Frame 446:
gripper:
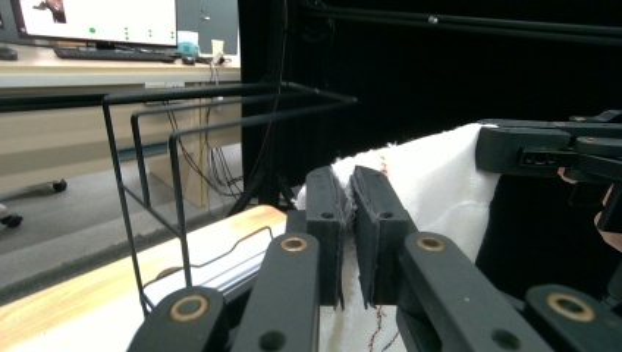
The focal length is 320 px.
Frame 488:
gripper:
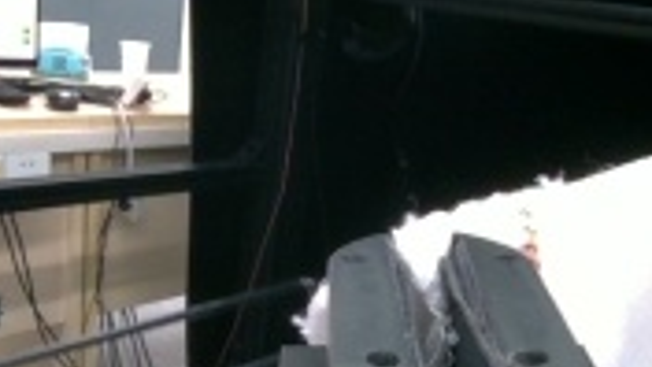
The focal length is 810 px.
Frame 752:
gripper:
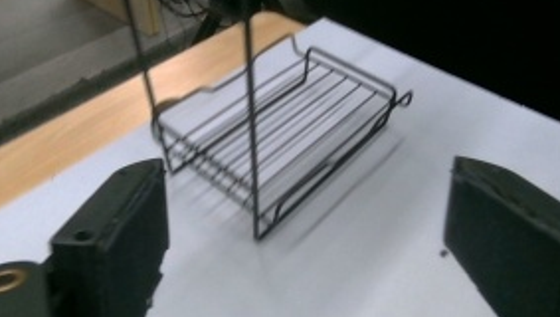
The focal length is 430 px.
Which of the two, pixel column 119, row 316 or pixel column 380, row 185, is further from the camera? pixel column 380, row 185
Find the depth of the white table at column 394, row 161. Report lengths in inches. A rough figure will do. 16
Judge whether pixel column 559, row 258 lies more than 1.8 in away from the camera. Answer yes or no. Yes
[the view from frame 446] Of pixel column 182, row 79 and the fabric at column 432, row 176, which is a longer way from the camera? pixel column 182, row 79
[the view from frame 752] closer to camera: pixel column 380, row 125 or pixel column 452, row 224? pixel column 452, row 224
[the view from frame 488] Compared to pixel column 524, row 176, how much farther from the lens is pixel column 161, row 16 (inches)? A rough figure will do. 153
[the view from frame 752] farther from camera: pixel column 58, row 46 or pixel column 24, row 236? pixel column 58, row 46
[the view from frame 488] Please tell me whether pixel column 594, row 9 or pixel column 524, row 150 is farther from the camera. pixel column 524, row 150
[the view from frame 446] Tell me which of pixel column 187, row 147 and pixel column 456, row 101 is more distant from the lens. pixel column 187, row 147
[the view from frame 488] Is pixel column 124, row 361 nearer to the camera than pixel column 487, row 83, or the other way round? pixel column 487, row 83
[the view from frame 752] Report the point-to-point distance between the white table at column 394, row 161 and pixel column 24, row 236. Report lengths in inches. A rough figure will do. 13
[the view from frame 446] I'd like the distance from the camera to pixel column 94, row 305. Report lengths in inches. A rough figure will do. 16
